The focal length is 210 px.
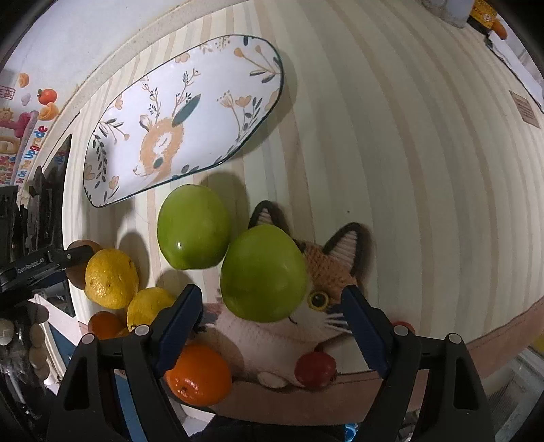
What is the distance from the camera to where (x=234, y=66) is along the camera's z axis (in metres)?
0.157

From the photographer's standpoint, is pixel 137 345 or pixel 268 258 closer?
pixel 137 345

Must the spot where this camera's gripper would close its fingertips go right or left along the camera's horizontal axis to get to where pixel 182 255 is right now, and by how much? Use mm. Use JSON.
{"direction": "left", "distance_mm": 57}

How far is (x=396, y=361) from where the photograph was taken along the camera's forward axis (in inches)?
2.02

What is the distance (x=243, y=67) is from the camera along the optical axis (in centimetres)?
15.4

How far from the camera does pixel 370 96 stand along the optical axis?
0.137 meters

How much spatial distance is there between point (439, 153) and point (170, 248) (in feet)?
0.713

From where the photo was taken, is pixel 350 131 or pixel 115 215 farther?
pixel 115 215

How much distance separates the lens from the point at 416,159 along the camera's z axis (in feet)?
0.424

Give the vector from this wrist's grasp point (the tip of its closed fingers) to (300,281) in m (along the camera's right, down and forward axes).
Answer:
(0.016, -0.008, -0.012)

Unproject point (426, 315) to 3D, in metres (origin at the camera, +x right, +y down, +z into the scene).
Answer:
(0.127, 0.069, 0.126)

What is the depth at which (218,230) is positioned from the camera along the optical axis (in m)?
0.131

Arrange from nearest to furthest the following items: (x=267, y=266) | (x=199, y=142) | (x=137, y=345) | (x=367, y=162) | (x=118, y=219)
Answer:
(x=137, y=345), (x=267, y=266), (x=367, y=162), (x=199, y=142), (x=118, y=219)

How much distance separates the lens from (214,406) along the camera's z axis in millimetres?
176

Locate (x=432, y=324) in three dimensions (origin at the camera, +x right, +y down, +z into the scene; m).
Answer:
(0.136, 0.079, 0.124)

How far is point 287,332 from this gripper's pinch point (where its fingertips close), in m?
0.054

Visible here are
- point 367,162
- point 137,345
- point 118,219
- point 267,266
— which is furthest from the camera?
point 118,219

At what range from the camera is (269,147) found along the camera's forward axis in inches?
6.26

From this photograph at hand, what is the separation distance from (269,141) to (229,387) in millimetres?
212

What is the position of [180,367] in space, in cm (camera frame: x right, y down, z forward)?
(-7.5, 11.2, 13.5)

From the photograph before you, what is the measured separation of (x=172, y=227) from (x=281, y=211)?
3.10 inches

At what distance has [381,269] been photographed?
5.43 inches

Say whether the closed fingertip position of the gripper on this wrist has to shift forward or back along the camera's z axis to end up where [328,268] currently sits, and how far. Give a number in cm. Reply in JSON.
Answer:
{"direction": "forward", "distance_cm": 1.9}

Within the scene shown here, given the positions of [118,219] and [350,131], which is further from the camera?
[118,219]

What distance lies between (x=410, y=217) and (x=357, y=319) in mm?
94

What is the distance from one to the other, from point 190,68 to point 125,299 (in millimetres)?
250

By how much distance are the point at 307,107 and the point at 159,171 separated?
0.472 ft
